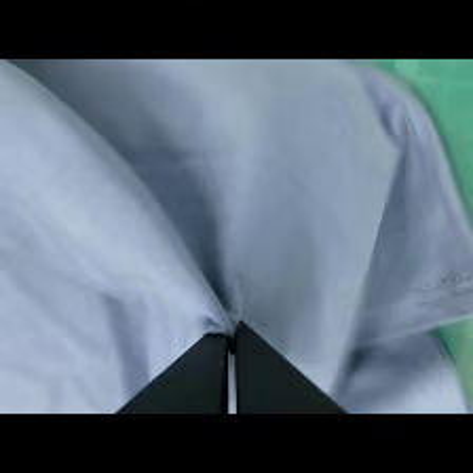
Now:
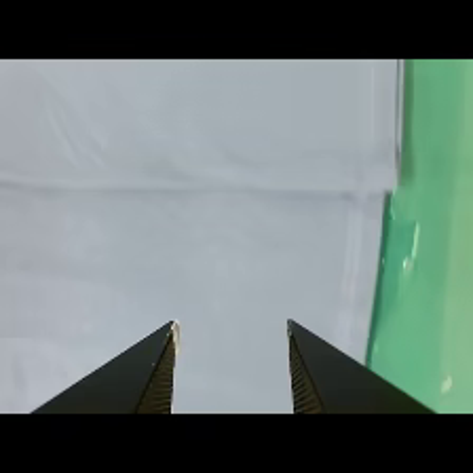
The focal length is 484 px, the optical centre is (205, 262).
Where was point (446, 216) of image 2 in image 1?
out of view
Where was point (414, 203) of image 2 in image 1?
out of view
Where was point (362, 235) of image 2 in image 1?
out of view
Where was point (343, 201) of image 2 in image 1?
out of view
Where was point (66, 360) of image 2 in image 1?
out of view
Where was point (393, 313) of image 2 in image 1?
out of view
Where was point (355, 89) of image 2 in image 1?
out of view
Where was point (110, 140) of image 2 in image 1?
hidden
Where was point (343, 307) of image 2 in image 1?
out of view
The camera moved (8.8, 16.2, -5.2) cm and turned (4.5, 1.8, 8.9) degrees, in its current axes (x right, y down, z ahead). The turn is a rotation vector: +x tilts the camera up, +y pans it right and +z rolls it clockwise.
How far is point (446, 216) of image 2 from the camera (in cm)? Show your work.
In image 1: out of view, so can't triangulate
Estimated depth ≈ 30.6 cm
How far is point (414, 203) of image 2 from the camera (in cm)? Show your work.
In image 1: out of view, so can't triangulate
Estimated depth ≈ 30.9 cm
